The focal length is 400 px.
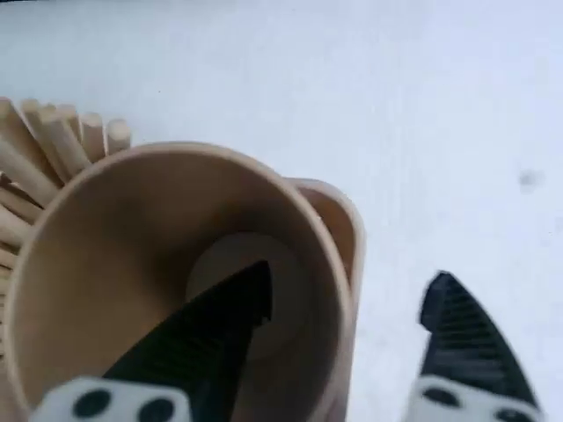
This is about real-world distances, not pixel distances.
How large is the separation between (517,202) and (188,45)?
0.802ft

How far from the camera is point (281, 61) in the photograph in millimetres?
273

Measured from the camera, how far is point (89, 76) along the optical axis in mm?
274

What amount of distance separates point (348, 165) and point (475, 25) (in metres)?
0.14

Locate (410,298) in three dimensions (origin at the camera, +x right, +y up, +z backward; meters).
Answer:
(0.075, -0.055, -0.250)

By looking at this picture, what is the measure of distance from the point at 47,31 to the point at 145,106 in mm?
94

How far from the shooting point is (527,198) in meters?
0.26

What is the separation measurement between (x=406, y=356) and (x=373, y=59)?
197mm

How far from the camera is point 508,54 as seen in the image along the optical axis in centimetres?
27.3

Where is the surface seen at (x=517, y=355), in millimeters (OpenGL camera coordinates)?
(140, -89, -245)

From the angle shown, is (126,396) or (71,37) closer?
(126,396)

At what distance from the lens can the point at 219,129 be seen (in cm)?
26.6

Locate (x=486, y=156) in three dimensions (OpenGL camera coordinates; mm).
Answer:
(129, 36, -263)

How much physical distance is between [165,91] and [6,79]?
114 millimetres

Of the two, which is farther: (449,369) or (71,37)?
(71,37)

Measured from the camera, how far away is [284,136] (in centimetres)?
26.5

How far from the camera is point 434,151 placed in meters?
0.26

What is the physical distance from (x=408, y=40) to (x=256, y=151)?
0.430 feet

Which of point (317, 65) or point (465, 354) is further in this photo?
point (317, 65)

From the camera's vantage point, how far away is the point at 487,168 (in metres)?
0.26

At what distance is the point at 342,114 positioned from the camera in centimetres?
26.8
